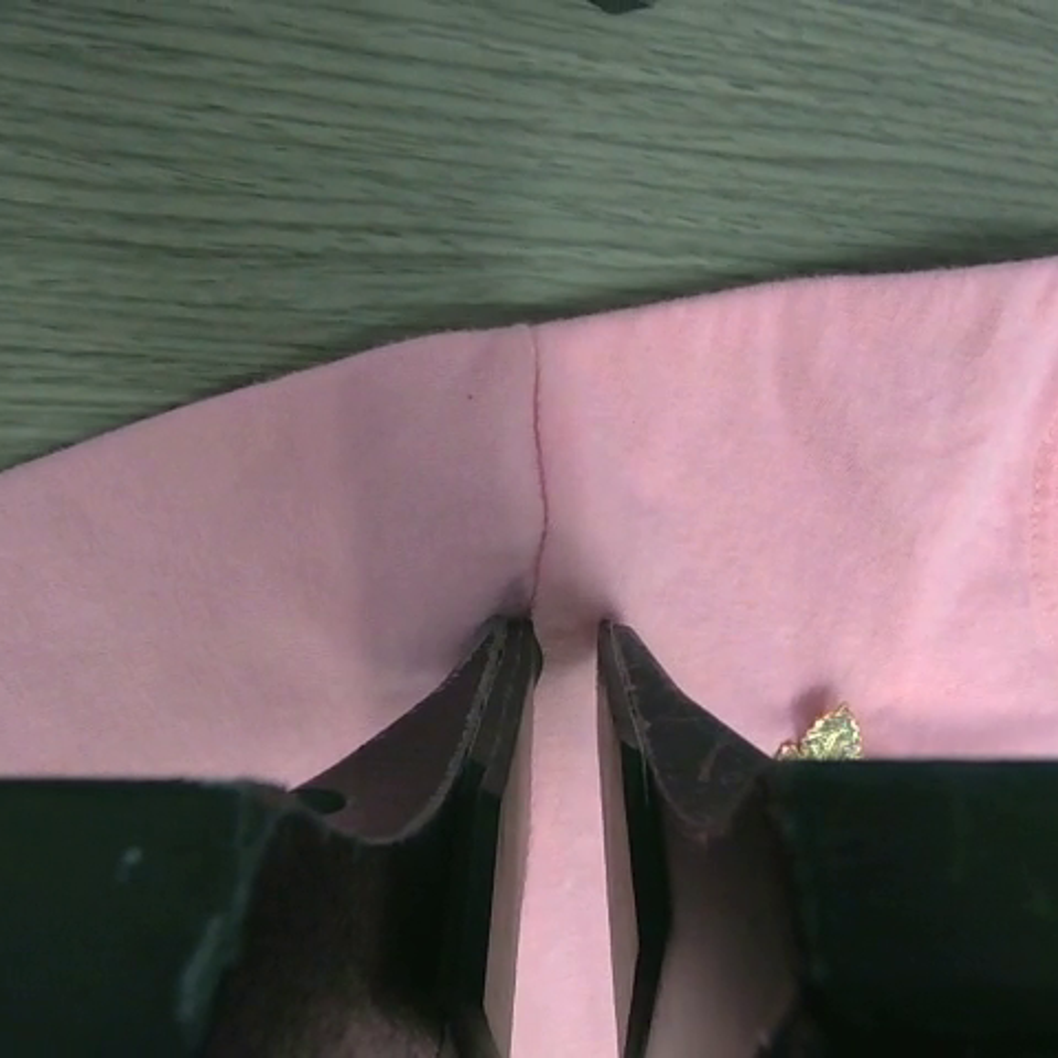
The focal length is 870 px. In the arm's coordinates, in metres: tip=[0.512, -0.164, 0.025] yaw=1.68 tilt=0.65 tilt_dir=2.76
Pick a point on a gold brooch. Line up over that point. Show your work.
Gold brooch: pixel (834, 737)
Where the gripper would land: (551, 629)
Error right in the picture ≈ 0.062 m
Error up in the picture ≈ -0.033 m
Picture right, in the arm's axes = (cos(yaw), sin(yaw)) = (cos(1.68), sin(1.68)) = (-0.109, 0.994)
Picture up, in the arm's axes = (-sin(yaw), cos(yaw)) = (-0.994, -0.109)
Move = error right × picture right + error up × picture up = 0.062 × (-0.109, 0.994) + (-0.033) × (-0.994, -0.109) = (0.026, 0.065) m
Target = tip + move = (0.512, -0.164) + (0.026, 0.065) = (0.538, -0.099) m
Distance to move = √(0.026² + 0.065²) = 0.070 m
Lined up already (within 0.02 m)? 0.070 ≥ 0.02, so no
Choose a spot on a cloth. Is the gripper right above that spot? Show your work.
Cloth: pixel (962, 505)
Where the gripper would land: (551, 629)
Error right in the picture ≈ 0.085 m
Error up in the picture ≈ 0.016 m
Picture right, in the arm's axes = (cos(yaw), sin(yaw)) = (cos(1.68), sin(1.68)) = (-0.109, 0.994)
Picture up, in the arm's axes = (-sin(yaw), cos(yaw)) = (-0.994, -0.109)
Move = error right × picture right + error up × picture up = 0.085 × (-0.109, 0.994) + 0.016 × (-0.994, -0.109) = (-0.025, 0.083) m
Target = tip + move = (0.512, -0.164) + (-0.025, 0.083) = (0.487, -0.081) m
Distance to move = √((-0.025)² + 0.083²) = 0.087 m
Lined up (within 0.02 m)? 0.087 ≥ 0.02, so no
